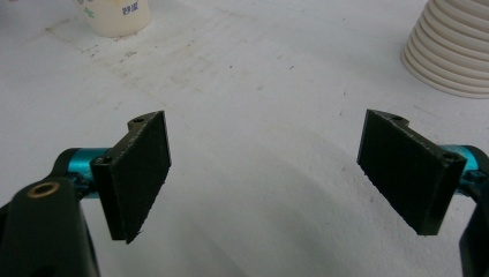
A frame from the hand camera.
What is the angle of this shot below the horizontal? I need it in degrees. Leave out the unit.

52

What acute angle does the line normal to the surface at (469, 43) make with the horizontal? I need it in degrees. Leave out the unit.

1

